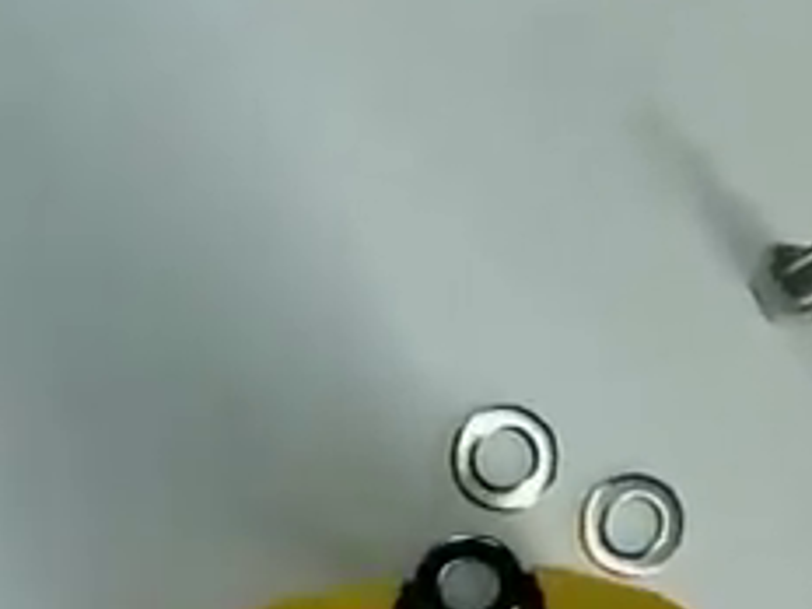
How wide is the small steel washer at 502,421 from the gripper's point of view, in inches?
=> 0.8 inches.
